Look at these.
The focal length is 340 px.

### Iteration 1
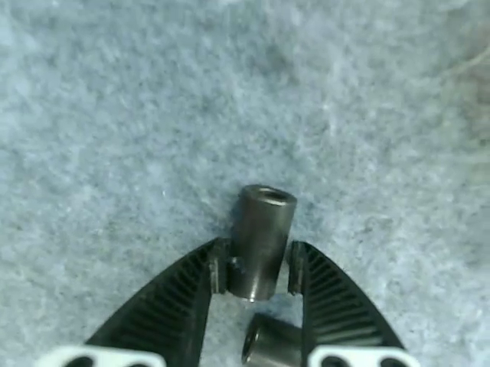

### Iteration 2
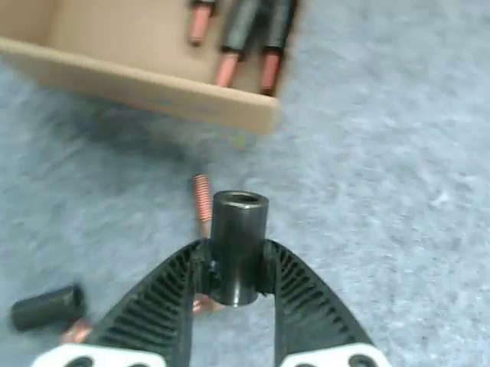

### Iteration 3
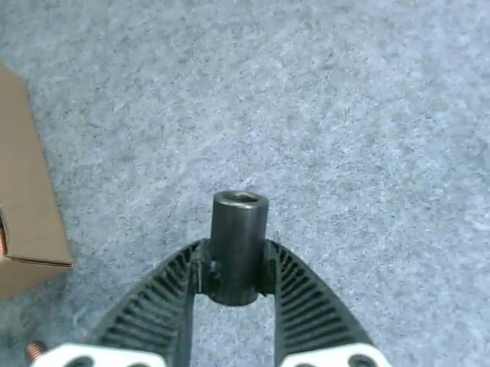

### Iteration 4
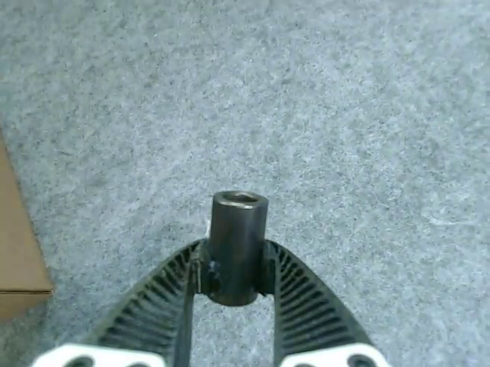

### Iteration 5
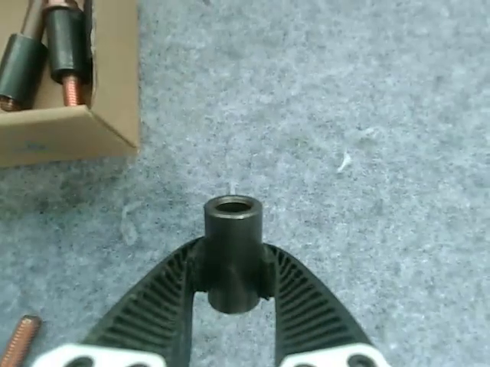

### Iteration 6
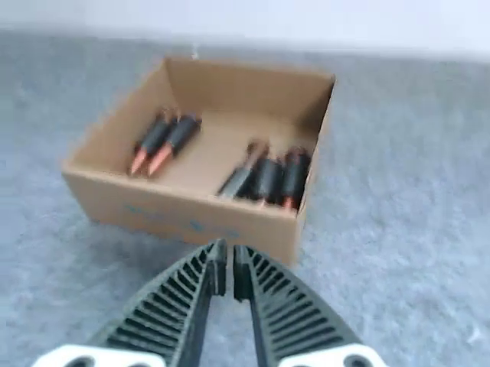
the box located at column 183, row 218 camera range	8 inches
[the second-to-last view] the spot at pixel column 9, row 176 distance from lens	7 inches
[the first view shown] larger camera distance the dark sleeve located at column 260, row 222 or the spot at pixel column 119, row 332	The dark sleeve located at column 260, row 222
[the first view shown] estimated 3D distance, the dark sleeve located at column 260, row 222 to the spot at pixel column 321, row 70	2 inches
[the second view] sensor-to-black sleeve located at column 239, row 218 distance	4 inches
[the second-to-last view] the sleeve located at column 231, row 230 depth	4 inches
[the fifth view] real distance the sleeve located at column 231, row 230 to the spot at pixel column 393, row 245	4 inches
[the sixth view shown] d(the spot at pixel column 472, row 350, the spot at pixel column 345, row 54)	13 inches
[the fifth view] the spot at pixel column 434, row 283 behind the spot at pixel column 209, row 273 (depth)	2 inches
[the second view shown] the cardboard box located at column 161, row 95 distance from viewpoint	7 inches
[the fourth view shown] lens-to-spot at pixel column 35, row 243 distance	9 inches
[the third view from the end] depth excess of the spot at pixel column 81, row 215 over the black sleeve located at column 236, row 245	4 inches
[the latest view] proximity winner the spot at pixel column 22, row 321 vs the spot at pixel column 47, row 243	The spot at pixel column 22, row 321
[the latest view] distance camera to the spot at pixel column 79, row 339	8 inches
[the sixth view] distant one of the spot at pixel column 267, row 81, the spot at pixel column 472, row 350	The spot at pixel column 267, row 81
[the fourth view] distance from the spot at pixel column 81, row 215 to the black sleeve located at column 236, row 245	6 inches
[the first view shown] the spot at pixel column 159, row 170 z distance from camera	5 inches
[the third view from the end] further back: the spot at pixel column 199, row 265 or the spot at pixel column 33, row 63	The spot at pixel column 33, row 63
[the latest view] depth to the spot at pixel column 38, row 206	10 inches
